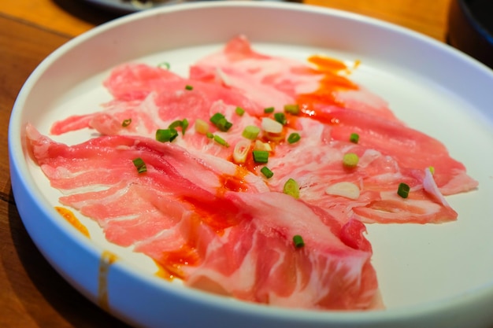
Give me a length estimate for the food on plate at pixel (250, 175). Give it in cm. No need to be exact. About 17 cm.
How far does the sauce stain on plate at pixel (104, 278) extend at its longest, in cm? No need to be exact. I'd put the sauce stain on plate at pixel (104, 278) at 2 cm.
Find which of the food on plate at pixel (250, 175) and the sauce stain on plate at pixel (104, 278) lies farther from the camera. That's the food on plate.
